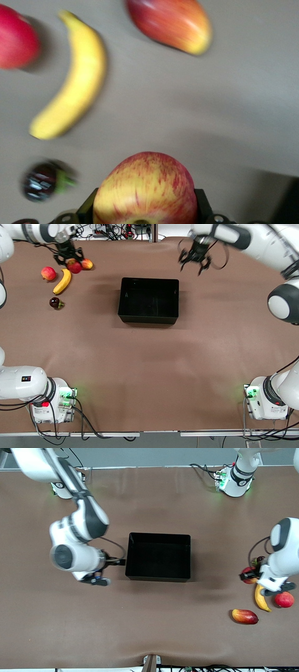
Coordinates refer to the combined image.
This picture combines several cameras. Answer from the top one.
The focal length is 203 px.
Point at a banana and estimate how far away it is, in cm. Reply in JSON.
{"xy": [72, 84], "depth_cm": 27.5}
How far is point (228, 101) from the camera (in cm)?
31.4
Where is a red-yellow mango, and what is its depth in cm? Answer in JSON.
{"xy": [170, 23], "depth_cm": 23.9}
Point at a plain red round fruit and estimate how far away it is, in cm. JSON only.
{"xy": [11, 36], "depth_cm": 24.3}
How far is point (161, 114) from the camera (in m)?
0.32
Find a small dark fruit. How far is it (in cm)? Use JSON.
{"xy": [43, 180], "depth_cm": 30.4}
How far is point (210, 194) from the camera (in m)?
0.36
